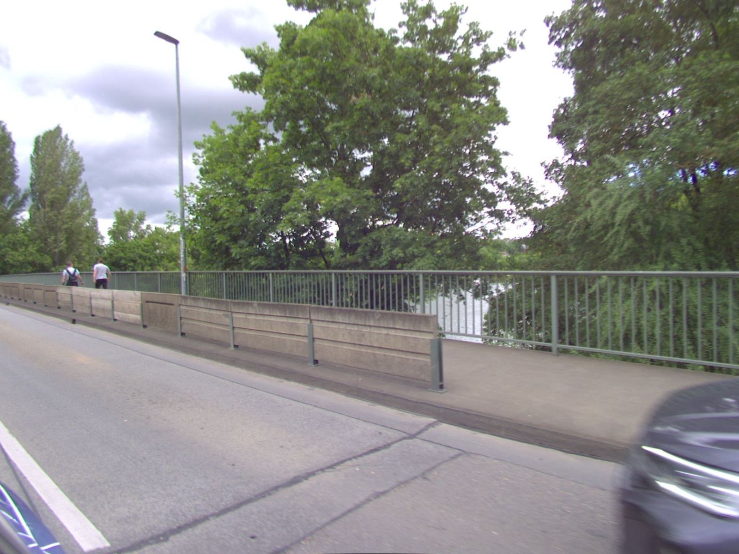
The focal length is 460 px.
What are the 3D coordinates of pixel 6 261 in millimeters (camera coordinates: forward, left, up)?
(76756, 59585, 2500)

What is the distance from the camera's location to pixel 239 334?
7706 mm

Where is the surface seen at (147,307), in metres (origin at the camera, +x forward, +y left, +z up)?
(10.56, 5.03, -0.67)

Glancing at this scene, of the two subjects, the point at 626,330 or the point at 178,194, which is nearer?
the point at 626,330

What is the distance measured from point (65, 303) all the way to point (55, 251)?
76.6 metres

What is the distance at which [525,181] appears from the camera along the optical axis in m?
11.1

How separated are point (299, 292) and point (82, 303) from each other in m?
7.52

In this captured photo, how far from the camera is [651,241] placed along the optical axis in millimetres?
7677

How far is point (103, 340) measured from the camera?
9683 mm

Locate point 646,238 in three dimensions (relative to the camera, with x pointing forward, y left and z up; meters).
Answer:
(7.85, -4.77, 0.65)

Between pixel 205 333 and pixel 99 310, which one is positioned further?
pixel 99 310

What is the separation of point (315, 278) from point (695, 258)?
8.44 metres

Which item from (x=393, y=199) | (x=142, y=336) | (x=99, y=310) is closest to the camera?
(x=142, y=336)

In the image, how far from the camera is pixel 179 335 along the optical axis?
9081mm

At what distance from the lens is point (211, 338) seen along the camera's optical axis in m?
8.60

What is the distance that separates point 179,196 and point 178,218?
35.0 inches

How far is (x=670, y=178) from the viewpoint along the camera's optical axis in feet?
22.7

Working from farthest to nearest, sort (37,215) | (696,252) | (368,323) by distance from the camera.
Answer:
1. (37,215)
2. (696,252)
3. (368,323)

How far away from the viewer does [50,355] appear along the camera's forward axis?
820 cm

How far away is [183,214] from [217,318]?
805 centimetres

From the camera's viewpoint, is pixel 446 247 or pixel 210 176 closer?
pixel 446 247

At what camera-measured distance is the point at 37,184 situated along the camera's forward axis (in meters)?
79.3

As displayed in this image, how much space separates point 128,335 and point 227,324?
363 cm
